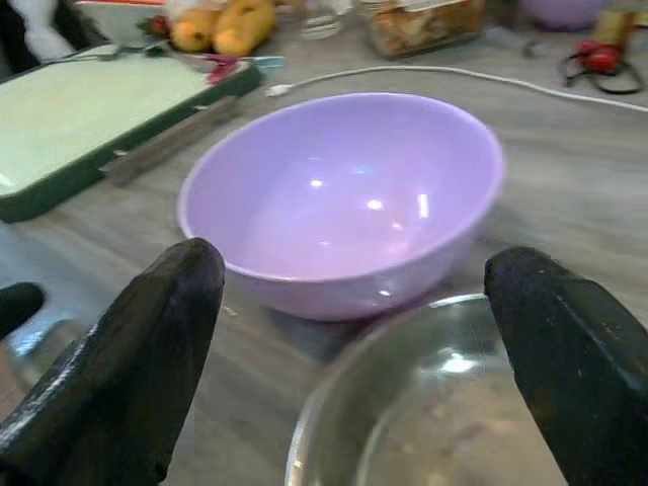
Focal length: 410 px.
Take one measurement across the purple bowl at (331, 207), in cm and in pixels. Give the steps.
True size ≈ 12.9 cm
Endpoints: (177, 207), (491, 207)
Size in pixels = 491 - 177 = 314 px
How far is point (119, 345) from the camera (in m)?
0.060
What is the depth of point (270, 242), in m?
0.219
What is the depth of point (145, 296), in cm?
6.9
